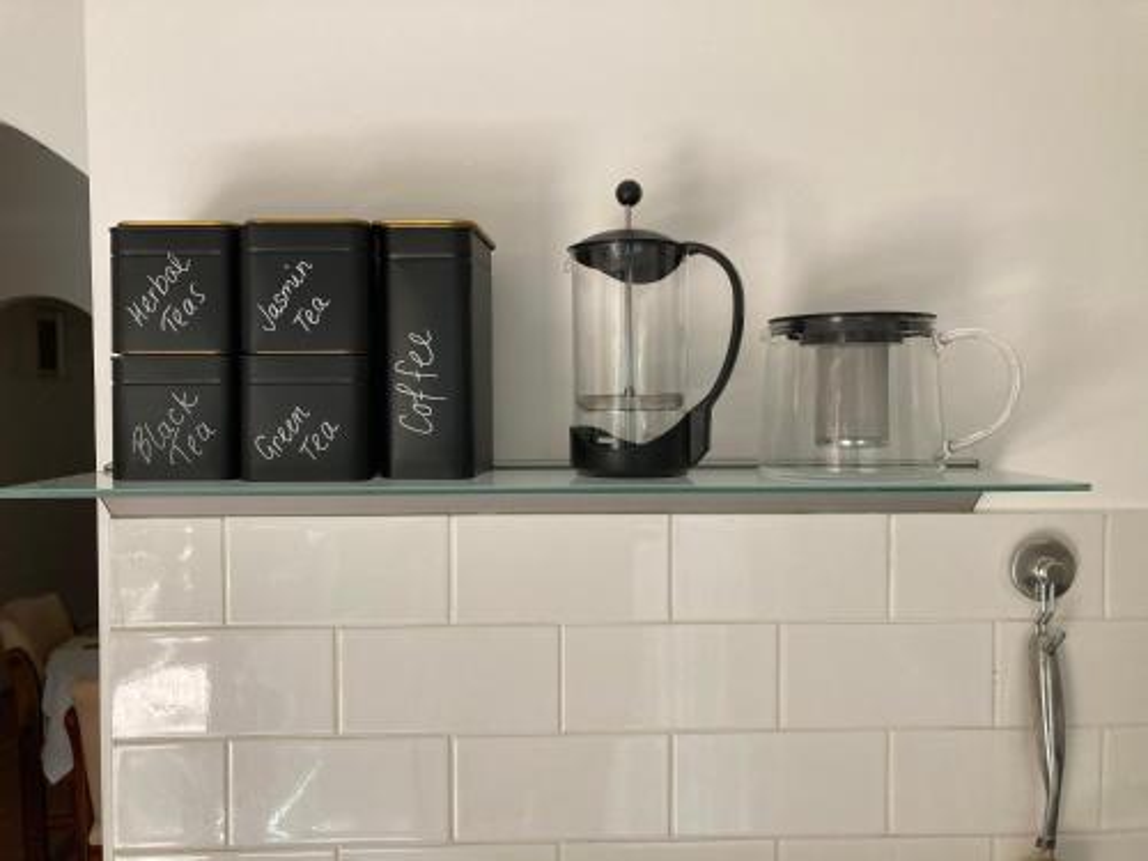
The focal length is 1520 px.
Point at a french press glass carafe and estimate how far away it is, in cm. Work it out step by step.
Location: (639, 352)
Edges: (632, 180), (639, 476)
Span in pixels = √((639 − 632)² + (476 − 180)²) = 296 px
True span ≈ 22.0 cm
Distance from the camera = focal length × true span ÷ span in pixels = 1520 × 22.0 ÷ 296 = 113.0 cm
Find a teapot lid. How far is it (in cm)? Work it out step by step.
Location: (855, 327)
Edges: (770, 329), (935, 322)
Span in pixels = √((935 − 770)² + (329 − 322)²) = 165 px
True span ≈ 12.0 cm
Distance from the camera = focal length × true span ÷ span in pixels = 1520 × 12.0 ÷ 165 = 110.5 cm
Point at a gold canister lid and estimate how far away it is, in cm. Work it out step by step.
Location: (308, 221)
Edges: (249, 221), (368, 221)
Span in pixels = 368 − 249 = 119 px
True span ≈ 8.6 cm
Distance from the camera = focal length × true span ÷ span in pixels = 1520 × 8.6 ÷ 119 = 109.8 cm
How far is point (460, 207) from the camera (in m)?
1.222
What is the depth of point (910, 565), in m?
1.217
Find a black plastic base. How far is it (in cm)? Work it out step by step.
Location: (641, 455)
Edges: (570, 458), (708, 444)
Span in pixels = √((708 − 570)² + (458 − 444)²) = 139 px
True span ≈ 10.0 cm
Distance from the camera = focal length × true span ÷ span in pixels = 1520 × 10.0 ÷ 139 = 109.4 cm
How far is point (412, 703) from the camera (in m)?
1.207
